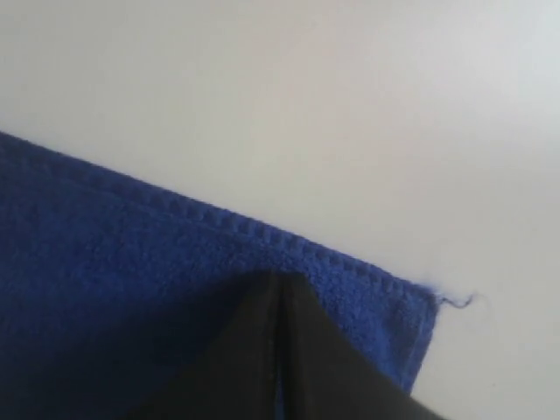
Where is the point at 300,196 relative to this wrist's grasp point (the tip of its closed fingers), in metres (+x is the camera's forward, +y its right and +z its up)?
(0.004, 0.007, 0.031)

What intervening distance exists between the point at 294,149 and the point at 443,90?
0.166 ft

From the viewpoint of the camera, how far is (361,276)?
125mm

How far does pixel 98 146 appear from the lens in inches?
4.26

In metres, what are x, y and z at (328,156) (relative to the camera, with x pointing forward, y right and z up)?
(0.125, 0.014, 0.010)

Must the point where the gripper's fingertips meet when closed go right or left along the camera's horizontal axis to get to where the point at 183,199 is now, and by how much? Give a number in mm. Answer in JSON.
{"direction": "left", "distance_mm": 24}

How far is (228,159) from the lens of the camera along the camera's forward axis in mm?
117

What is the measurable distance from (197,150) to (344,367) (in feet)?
0.219

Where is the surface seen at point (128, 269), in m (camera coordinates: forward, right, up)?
(0.108, -0.037, -0.019)

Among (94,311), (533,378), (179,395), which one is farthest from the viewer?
(533,378)

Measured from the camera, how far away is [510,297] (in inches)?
5.89

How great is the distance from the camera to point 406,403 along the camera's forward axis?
63 millimetres

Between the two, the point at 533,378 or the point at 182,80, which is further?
the point at 533,378

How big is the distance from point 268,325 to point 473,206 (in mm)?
87

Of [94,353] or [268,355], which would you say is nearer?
[268,355]

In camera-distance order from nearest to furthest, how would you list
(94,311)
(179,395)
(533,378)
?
1. (179,395)
2. (94,311)
3. (533,378)

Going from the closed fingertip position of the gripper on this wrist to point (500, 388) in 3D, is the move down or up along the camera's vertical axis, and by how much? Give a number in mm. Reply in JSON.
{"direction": "down", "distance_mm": 37}

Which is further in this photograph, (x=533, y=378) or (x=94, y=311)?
(x=533, y=378)

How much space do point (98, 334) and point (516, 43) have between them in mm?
148

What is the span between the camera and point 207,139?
4.54 inches

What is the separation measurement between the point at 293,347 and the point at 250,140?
0.191ft

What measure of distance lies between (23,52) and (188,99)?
0.127 ft

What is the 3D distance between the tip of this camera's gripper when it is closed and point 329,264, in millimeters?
19

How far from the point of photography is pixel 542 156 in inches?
5.74

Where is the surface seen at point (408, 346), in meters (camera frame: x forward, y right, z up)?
(0.132, 0.039, -0.047)

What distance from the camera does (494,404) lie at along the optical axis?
0.154 meters

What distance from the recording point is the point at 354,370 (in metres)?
0.073
